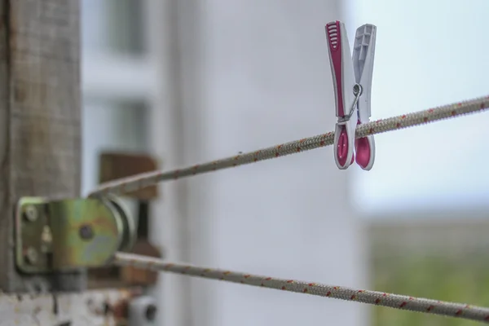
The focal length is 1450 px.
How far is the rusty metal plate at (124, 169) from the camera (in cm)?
116.7
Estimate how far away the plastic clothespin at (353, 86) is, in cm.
79.6
